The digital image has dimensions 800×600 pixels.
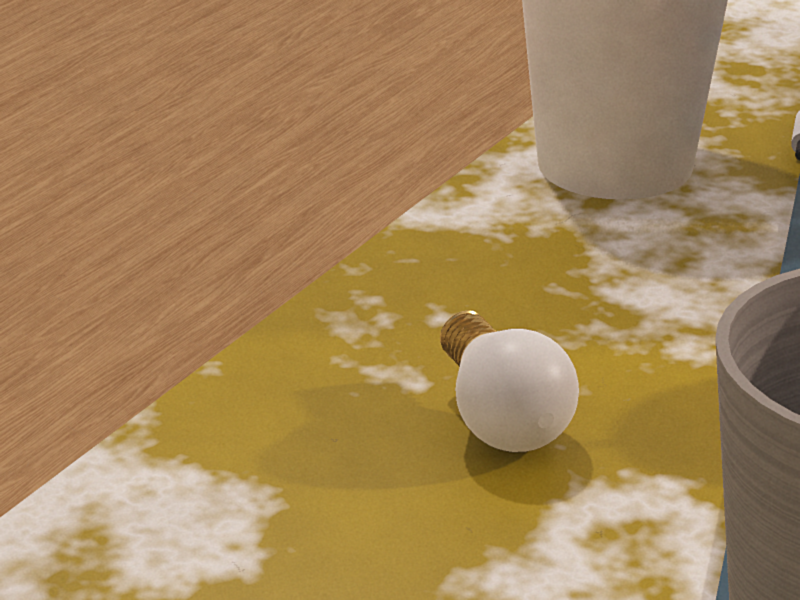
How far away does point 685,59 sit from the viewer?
2.564 feet

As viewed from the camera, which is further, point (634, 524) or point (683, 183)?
point (683, 183)

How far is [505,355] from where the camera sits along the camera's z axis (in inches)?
25.27

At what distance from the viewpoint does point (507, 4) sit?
3.253 m

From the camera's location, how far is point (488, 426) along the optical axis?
0.644 metres

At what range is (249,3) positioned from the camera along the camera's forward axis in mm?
3260

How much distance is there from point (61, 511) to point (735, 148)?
1.128 ft

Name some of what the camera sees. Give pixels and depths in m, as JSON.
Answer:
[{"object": "bulb", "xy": [510, 383], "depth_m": 0.638}]

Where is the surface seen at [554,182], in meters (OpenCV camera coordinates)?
(0.060, -0.046, 0.822)

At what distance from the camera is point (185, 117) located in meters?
2.899

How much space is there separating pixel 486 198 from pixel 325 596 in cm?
25.3

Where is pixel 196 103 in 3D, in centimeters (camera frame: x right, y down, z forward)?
(-28.3, -27.4, 293.9)

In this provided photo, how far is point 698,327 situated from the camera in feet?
2.386

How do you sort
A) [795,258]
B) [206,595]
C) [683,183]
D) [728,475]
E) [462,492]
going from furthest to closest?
1. [683,183]
2. [795,258]
3. [462,492]
4. [206,595]
5. [728,475]

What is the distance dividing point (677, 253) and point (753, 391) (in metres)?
0.297

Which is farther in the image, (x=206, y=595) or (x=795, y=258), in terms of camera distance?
(x=795, y=258)

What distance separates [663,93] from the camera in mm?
786

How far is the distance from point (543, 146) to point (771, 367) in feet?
0.987
